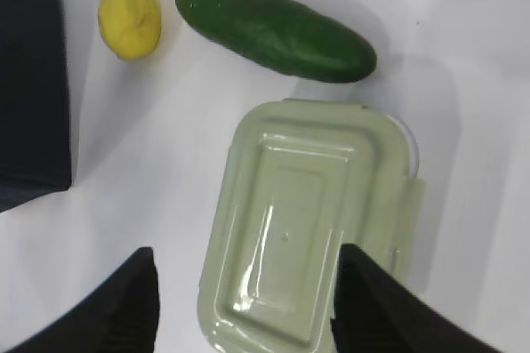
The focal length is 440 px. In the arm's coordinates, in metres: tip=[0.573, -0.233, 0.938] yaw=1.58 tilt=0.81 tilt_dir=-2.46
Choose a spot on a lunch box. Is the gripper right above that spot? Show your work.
Lunch box: pixel (311, 244)
Spot straight below the gripper: (389, 266)
Error right in the image ≈ -0.022 m
Error up in the image ≈ 0.011 m
Image right, in the arm's axes = (cos(yaw), sin(yaw)) = (cos(1.58), sin(1.58)) = (-0.009, 1.000)
Image up, in the arm's axes = (-sin(yaw), cos(yaw)) = (-1.000, -0.009)
Move = error right × image right + error up × image up = -0.022 × (-0.009, 1.000) + 0.011 × (-1.000, -0.009) = (-0.011, -0.022) m
Target = tip + move = (0.573, -0.233) + (-0.011, -0.022) = (0.562, -0.255) m
Distance to move = √((-0.011)² + (-0.022)²) = 0.025 m
Lined up (within 0.02 m)? 0.025 ≥ 0.02, so no
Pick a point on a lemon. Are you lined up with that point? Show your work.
Lemon: pixel (129, 20)
Spot straight below the gripper: (389, 266)
Error right in the image ≈ -0.181 m
Error up in the image ≈ 0.193 m
Image right, in the arm's axes = (cos(yaw), sin(yaw)) = (cos(1.58), sin(1.58)) = (-0.009, 1.000)
Image up, in the arm's axes = (-sin(yaw), cos(yaw)) = (-1.000, -0.009)
Move = error right × image right + error up × image up = -0.181 × (-0.009, 1.000) + 0.193 × (-1.000, -0.009) = (-0.191, -0.183) m
Target = tip + move = (0.573, -0.233) + (-0.191, -0.183) = (0.382, -0.416) m
Distance to move = √((-0.191)² + (-0.183)²) = 0.265 m
Lined up (within 0.02 m)? 0.265 ≥ 0.02, so no
